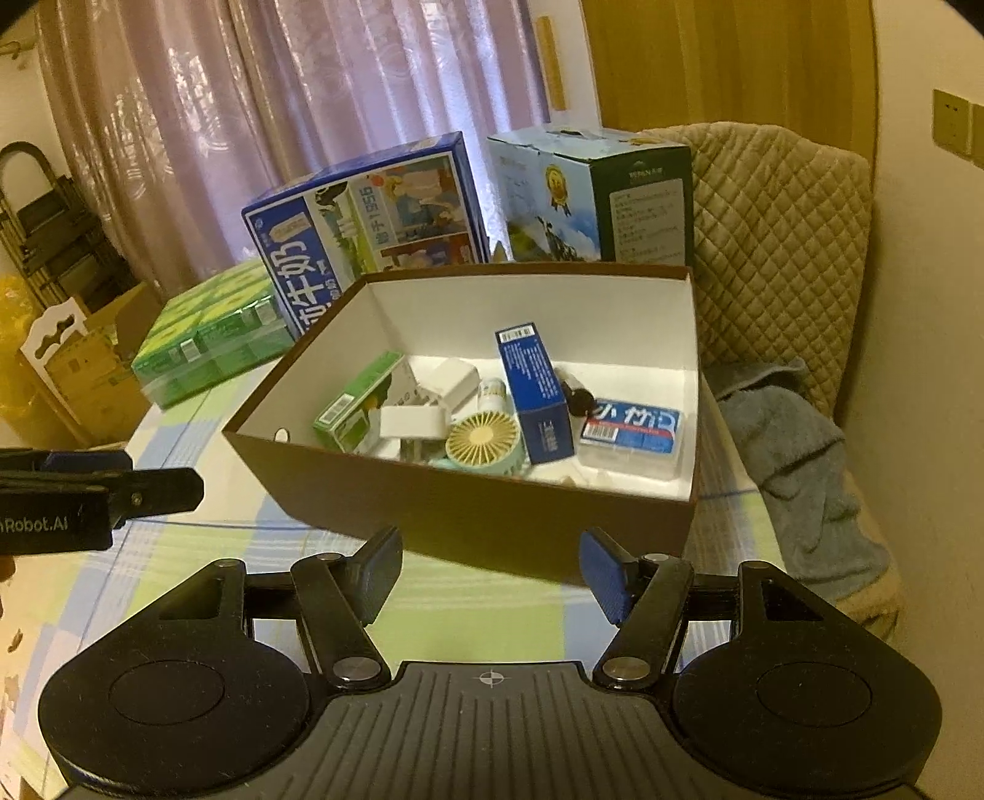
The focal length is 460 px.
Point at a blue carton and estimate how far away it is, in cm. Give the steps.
Pixel: (538, 398)
Opposite edges: (513, 400), (559, 386)
Span in pixels = sqrt((559 - 513)^2 + (400 - 386)^2) = 48 px
Physical span ≈ 3.8 cm
Depth = focal length * physical span / span in pixels = 460 * 3.8 / 48 = 36.4 cm
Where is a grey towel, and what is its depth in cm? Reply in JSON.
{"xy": [791, 448], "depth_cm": 56.5}
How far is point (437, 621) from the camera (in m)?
0.31
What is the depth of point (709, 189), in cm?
52.4
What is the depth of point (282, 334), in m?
0.60
